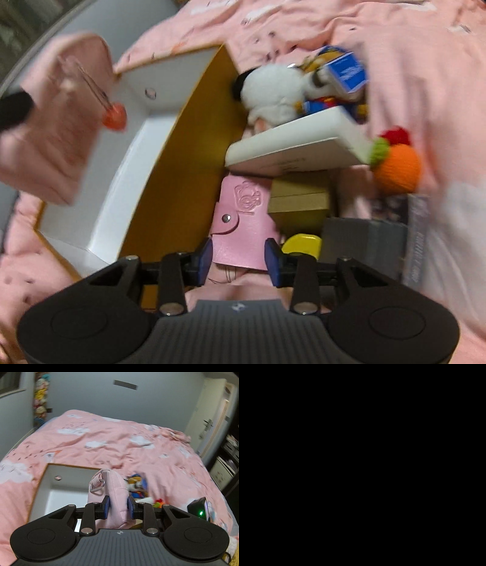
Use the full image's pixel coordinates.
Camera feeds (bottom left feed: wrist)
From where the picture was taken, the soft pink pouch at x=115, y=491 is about 14.6 centimeters away.
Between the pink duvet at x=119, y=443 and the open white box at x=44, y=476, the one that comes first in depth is the open white box.
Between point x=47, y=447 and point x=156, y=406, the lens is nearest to point x=47, y=447.
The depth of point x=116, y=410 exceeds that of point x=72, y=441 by 125.6 centimeters.
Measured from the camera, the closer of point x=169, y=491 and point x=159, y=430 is point x=169, y=491.
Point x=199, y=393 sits 155.3 centimeters from the camera.
